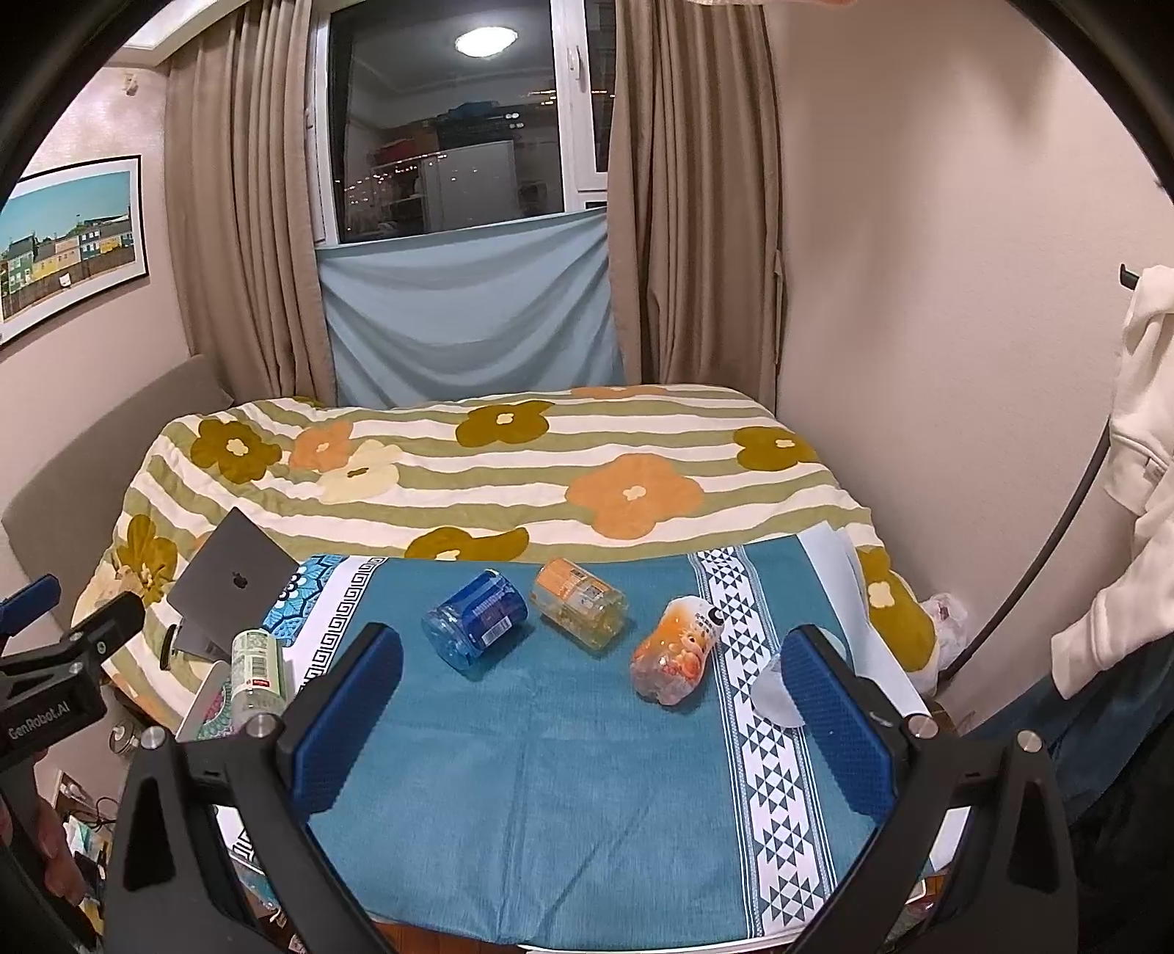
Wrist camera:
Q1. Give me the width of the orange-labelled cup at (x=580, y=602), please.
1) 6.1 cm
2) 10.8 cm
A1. 1

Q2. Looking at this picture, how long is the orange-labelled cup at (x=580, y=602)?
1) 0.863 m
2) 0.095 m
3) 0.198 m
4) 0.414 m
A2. 2

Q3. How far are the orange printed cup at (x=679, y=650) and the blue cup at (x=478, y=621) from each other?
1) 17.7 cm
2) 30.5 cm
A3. 1

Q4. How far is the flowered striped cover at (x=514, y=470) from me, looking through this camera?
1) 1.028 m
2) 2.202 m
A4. 1

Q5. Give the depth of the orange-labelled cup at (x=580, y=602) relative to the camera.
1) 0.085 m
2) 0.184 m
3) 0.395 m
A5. 3

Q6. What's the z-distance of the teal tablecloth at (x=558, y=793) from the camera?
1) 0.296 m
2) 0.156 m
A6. 1

